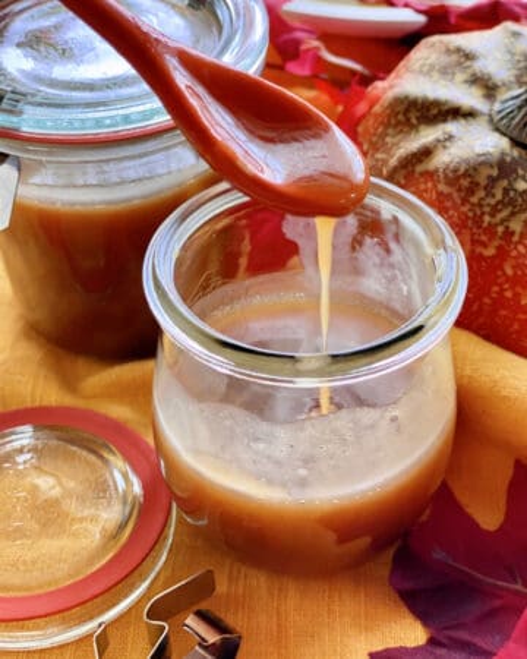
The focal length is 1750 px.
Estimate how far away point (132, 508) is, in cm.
43.9
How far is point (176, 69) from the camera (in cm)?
41.5
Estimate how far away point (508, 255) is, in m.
0.443
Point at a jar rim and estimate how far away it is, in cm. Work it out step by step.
Location: (305, 362)
Endpoints: (147, 295), (460, 306)
Size in pixels = √((460 − 147)² + (306 − 295)²) = 313 px
True size ≈ 7.0 cm
Depth = focal length × true size ÷ size in pixels = 1750 × 7.0 ÷ 313 = 39.1 cm
